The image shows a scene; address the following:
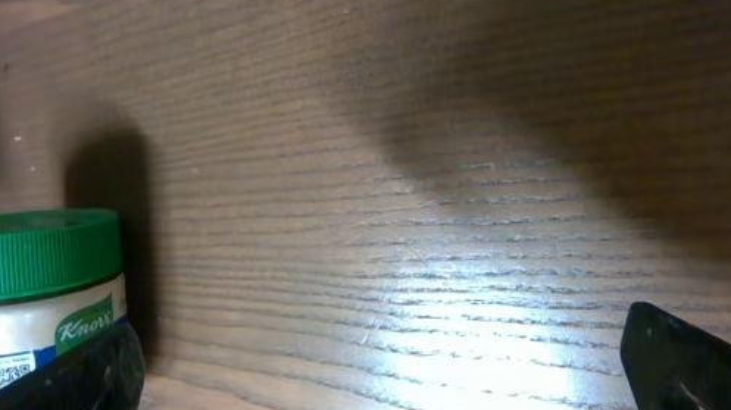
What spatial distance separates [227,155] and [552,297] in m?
0.12

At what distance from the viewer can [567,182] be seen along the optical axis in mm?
133

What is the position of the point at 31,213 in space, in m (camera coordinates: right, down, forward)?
(-0.146, 0.004, 0.208)

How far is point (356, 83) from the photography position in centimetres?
15.6

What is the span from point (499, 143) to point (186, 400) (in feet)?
0.56

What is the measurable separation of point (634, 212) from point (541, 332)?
1.72 inches

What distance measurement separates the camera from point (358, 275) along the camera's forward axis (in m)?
0.17

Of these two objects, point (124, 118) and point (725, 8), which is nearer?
point (725, 8)

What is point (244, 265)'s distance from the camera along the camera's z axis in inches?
7.31

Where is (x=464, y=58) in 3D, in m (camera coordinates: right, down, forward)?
(0.029, -0.044, 0.140)

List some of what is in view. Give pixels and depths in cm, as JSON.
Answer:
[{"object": "jar", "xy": [12, 303], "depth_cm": 16.3}]

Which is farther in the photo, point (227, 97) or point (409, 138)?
point (227, 97)

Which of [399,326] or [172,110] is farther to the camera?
[172,110]

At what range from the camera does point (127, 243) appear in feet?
0.70

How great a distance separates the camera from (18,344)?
0.16 m

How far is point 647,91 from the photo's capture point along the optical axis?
0.399ft

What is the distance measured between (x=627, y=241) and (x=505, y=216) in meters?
0.03

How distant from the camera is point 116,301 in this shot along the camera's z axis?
0.20 meters
